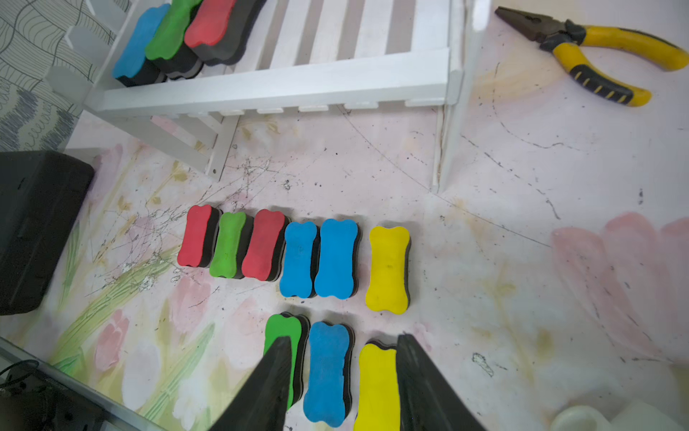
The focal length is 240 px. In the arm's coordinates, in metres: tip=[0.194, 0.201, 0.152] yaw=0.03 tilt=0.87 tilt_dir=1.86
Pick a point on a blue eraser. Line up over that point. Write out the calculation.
Blue eraser: at (328, 397)
Where the gripper would land: (387, 327)
Gap right in the image ≈ -0.050 m
Gap up in the image ≈ -0.050 m
Image right, in the arm's axes = (cos(yaw), sin(yaw)) = (cos(0.03), sin(0.03)) = (1.000, 0.030)
Image up, in the arm's axes = (-sin(yaw), cos(yaw)) = (-0.030, 1.000)
Move = gap right × image right + gap up × image up = -0.050 × (1.000, 0.030) + (-0.050) × (-0.030, 1.000) = (-0.049, -0.052) m
Goal = tip + move = (0.194, 0.201) + (-0.049, -0.052) = (0.145, 0.149) m
Length of the move = √((-0.049)² + (-0.052)²) = 0.071 m
Lined up before moving (within 0.02 m)? 0.071 ≥ 0.02, so no
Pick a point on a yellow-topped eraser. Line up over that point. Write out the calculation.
Yellow-topped eraser: at (391, 241)
Where the gripper would land: (387, 327)
Gap right in the image ≈ 0.010 m
Gap up in the image ≈ 0.068 m
Image right, in the arm's axes = (cos(yaw), sin(yaw)) = (cos(0.03), sin(0.03)) = (1.000, 0.030)
Image up, in the arm's axes = (-sin(yaw), cos(yaw)) = (-0.030, 1.000)
Move = gap right × image right + gap up × image up = 0.010 × (1.000, 0.030) + 0.068 × (-0.030, 1.000) = (0.008, 0.068) m
Goal = tip + move = (0.194, 0.201) + (0.008, 0.068) = (0.202, 0.269) m
Length of the move = √(0.008² + 0.068²) = 0.068 m
Lined up before moving (within 0.02 m)? 0.068 ≥ 0.02, so no
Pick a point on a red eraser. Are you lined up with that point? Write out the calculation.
Red eraser: at (264, 253)
Where the gripper would land: (387, 327)
Gap right in the image ≈ -0.124 m
Gap up in the image ≈ 0.066 m
Image right, in the arm's axes = (cos(yaw), sin(yaw)) = (cos(0.03), sin(0.03)) = (1.000, 0.030)
Image up, in the arm's axes = (-sin(yaw), cos(yaw)) = (-0.030, 1.000)
Move = gap right × image right + gap up × image up = -0.124 × (1.000, 0.030) + 0.066 × (-0.030, 1.000) = (-0.126, 0.062) m
Goal = tip + move = (0.194, 0.201) + (-0.126, 0.062) = (0.068, 0.263) m
Length of the move = √((-0.126)² + 0.062²) = 0.140 m
Lined up (within 0.02 m)? 0.140 ≥ 0.02, so no
